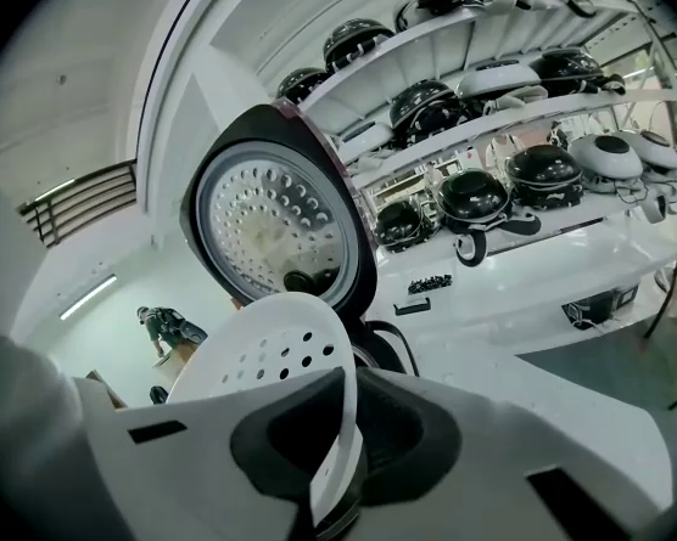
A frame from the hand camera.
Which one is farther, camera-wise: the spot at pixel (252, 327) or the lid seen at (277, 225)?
the lid seen at (277, 225)
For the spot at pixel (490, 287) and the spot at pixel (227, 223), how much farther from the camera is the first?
roughly 61.1 cm
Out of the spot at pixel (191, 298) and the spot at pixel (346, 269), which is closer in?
the spot at pixel (346, 269)
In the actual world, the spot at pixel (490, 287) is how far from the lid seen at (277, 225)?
roughly 111.5 cm
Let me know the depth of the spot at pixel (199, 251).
roughly 25.4 cm
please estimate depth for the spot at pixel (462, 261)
roughly 62.2 cm
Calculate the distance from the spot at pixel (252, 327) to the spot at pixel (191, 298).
roughly 443.9 cm
